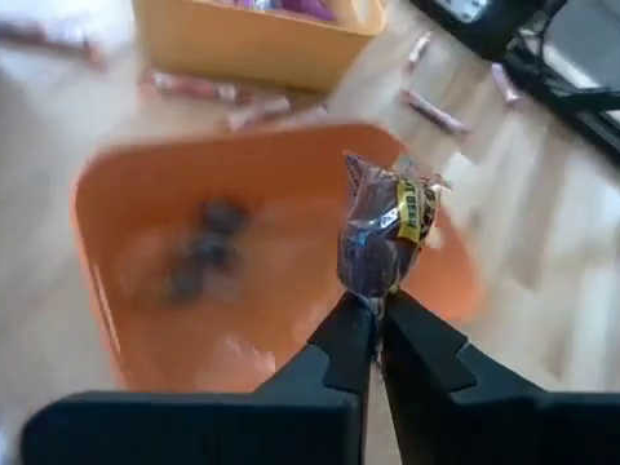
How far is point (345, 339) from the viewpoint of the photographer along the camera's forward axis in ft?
0.24

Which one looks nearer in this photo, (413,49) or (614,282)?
(614,282)

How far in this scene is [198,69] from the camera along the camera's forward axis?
13.71 inches

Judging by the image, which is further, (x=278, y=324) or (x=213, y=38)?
(x=213, y=38)

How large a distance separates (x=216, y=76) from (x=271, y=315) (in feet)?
0.69

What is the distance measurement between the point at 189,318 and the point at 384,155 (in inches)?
6.60

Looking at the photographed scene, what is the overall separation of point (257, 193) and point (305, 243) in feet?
0.17

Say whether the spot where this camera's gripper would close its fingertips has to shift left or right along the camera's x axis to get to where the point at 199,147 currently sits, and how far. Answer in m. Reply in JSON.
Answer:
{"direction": "left", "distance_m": 0.079}

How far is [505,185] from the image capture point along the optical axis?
1.426ft

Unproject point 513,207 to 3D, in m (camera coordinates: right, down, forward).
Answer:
(0.213, -0.026, 0.422)

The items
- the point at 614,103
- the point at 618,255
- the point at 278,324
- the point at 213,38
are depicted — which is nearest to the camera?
the point at 278,324

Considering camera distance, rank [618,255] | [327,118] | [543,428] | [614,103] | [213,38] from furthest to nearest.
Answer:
[614,103], [618,255], [327,118], [213,38], [543,428]

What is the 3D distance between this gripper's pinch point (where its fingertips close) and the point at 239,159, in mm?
177

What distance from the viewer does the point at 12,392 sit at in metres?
0.22

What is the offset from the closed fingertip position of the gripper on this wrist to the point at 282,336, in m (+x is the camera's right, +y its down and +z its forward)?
(-0.036, 0.048, 0.168)

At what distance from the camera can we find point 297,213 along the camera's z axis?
32.8cm

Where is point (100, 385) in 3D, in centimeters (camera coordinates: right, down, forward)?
(-11.3, 8.3, 23.2)

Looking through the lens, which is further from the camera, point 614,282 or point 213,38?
point 614,282

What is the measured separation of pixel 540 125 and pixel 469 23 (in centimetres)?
16.3

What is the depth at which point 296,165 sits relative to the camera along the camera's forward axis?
0.959 ft

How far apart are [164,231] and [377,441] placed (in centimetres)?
19.3

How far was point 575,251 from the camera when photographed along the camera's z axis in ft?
1.39

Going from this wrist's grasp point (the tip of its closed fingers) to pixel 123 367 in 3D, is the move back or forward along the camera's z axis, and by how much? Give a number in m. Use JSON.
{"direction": "forward", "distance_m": 0.064}

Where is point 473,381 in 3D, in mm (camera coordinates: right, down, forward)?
(24, 22, 59)

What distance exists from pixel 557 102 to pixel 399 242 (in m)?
0.57

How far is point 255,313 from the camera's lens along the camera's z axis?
10.96 inches

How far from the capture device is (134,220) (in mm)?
261
